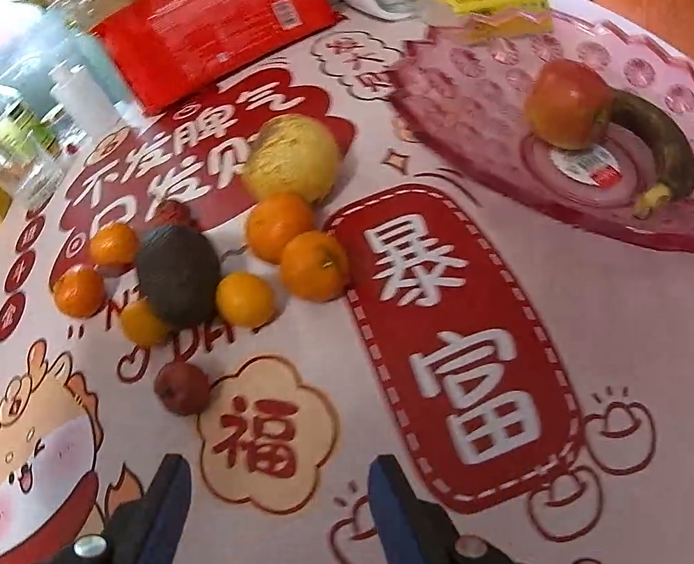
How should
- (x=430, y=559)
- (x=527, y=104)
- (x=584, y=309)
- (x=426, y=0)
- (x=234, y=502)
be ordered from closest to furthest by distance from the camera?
(x=430, y=559) → (x=234, y=502) → (x=584, y=309) → (x=527, y=104) → (x=426, y=0)

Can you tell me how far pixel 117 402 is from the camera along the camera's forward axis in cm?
24.5

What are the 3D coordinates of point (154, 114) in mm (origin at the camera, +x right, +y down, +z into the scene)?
(-242, -232, 495)

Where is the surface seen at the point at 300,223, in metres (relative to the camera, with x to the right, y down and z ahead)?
(-0.027, -0.035, 0.255)

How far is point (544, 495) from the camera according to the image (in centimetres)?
16.4

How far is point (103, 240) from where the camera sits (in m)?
0.30

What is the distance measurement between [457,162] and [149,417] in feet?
0.75

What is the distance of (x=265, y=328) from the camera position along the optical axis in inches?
9.92

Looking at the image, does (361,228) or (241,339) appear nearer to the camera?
(241,339)

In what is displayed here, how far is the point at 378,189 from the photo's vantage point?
300 mm

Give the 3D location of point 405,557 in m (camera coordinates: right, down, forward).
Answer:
(0.015, 0.059, 0.079)

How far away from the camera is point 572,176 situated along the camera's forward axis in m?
0.27

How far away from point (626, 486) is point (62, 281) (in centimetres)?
39.3

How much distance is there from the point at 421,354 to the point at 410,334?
0.043 ft

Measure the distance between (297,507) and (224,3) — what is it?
1.727 ft

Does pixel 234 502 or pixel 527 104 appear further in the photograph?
pixel 527 104

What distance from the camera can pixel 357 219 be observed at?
0.29 metres

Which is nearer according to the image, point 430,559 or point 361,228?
point 430,559

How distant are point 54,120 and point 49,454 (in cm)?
51.7

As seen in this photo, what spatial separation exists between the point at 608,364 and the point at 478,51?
0.26 metres

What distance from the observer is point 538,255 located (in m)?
0.24

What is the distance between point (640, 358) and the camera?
0.619ft

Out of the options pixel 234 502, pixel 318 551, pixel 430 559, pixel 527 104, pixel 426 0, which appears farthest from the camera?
pixel 426 0
